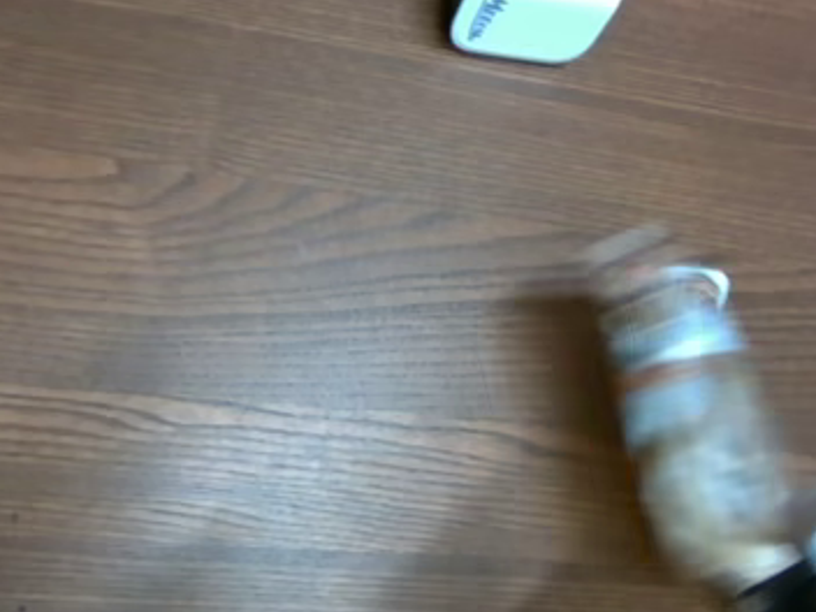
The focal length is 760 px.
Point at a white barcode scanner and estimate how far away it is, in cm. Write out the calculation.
Position in the image: (532, 15)
Opposite edges: (455, 17), (610, 17)
Apparent size = 610 − 455 = 155 px
Physical size ≈ 8.8 cm
Depth = focal length × physical size / apparent size = 760 × 8.8 / 155 = 43.1 cm
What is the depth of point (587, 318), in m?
0.439
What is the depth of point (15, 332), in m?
0.364
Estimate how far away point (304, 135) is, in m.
0.416
